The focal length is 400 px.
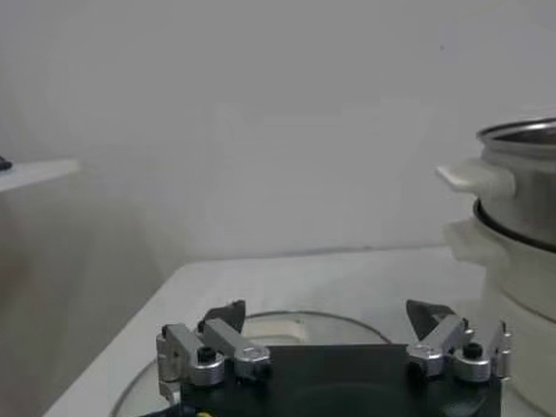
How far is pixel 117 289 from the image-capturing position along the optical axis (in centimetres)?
78.9

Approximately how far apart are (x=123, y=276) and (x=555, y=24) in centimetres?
84.2

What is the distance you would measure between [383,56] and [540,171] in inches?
16.36

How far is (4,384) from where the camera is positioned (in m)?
0.884

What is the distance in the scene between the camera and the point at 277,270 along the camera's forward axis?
664 millimetres

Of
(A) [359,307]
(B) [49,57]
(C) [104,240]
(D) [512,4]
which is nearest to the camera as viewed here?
(A) [359,307]

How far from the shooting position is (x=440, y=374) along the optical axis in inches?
6.01

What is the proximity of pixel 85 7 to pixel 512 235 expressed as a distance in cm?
69.7

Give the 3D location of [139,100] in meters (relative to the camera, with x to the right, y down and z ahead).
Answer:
(-0.230, -0.180, 0.688)

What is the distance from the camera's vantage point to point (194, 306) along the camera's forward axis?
0.578 m

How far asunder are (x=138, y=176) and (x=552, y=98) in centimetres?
69.8

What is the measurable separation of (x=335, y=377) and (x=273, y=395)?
2.6cm

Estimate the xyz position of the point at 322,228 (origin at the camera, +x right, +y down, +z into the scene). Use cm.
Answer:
(8.0, 3.6, 70.4)

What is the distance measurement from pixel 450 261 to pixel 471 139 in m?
0.201

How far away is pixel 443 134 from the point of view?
636mm

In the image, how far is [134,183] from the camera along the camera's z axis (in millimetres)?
727

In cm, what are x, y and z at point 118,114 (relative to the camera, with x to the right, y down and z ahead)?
(-26.8, -15.9, 69.8)

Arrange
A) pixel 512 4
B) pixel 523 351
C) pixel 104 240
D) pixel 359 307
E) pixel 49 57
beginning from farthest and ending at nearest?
pixel 104 240, pixel 49 57, pixel 512 4, pixel 359 307, pixel 523 351

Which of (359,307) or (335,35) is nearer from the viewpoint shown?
(359,307)

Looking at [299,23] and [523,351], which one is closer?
[523,351]

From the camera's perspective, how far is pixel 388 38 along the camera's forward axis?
610 mm

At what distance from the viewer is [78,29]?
0.671 metres

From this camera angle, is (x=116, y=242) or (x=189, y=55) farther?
(x=116, y=242)
